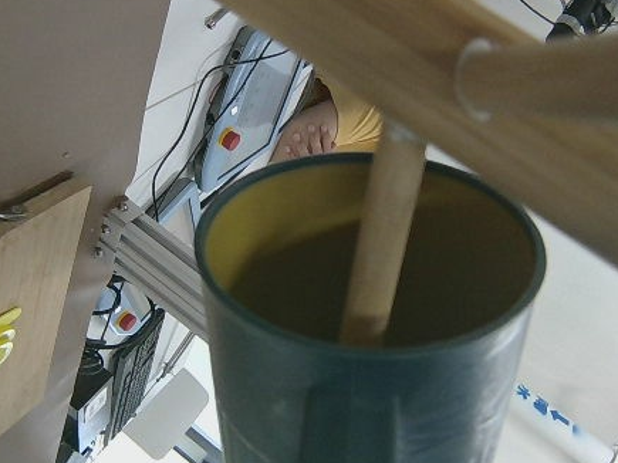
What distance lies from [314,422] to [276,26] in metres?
0.08

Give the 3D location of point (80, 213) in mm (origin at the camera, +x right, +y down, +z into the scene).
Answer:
(-184, -14, 526)

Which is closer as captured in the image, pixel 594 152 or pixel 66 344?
pixel 594 152

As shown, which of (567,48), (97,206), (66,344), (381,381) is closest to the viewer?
(567,48)

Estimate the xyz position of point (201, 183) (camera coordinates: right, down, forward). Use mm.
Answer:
(-166, -73, 1010)

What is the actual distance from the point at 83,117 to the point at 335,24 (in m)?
0.39

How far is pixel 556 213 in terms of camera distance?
0.12 meters

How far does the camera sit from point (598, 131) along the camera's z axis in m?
0.11

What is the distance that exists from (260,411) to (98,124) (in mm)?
409

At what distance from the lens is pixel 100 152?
20.73 inches

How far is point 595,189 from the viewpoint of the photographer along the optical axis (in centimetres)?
11.0

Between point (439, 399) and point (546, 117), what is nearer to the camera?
point (546, 117)

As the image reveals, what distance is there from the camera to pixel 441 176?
0.17 metres

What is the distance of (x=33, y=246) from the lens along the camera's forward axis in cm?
49.3

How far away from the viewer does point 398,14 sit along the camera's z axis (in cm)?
12.0

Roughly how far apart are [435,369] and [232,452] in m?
0.06

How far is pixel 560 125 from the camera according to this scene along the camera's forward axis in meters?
0.11

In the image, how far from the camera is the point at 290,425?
0.446ft

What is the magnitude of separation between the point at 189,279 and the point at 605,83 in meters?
0.52

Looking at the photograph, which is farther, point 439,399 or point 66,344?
point 66,344

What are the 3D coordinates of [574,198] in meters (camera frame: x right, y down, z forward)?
(0.045, -0.006, 0.113)

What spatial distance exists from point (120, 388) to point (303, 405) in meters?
1.25

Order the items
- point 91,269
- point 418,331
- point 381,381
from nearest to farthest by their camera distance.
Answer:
point 381,381
point 418,331
point 91,269
